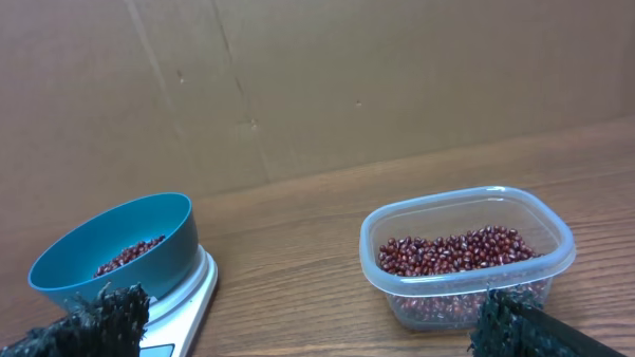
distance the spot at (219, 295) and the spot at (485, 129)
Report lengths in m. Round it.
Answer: Straight line: 0.49 m.
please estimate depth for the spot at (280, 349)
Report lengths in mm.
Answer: Somewhere near 311 mm.
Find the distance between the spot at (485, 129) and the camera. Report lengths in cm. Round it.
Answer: Around 58 cm.
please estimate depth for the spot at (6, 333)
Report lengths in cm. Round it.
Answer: Estimated at 43 cm.
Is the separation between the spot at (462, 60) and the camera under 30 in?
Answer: yes
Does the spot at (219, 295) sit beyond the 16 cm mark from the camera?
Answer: yes
